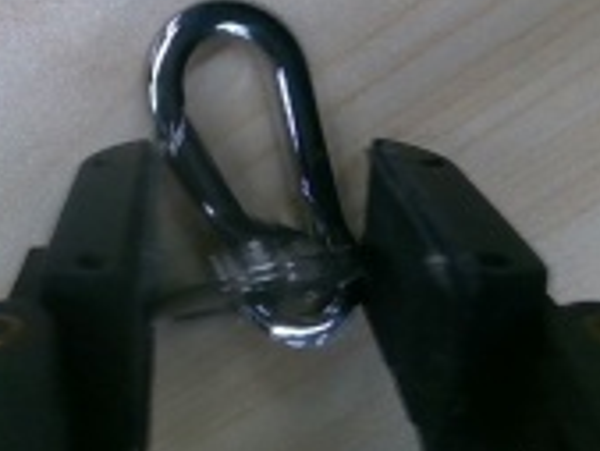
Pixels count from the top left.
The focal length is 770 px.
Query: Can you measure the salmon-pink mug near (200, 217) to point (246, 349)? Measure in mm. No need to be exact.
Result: Not in this picture.
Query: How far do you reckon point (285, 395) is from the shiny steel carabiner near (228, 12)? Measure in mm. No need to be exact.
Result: 57
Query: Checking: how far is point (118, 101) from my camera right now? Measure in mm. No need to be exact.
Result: 106
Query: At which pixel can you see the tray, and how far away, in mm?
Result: Not in the image.
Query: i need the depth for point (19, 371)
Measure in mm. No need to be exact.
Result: 63
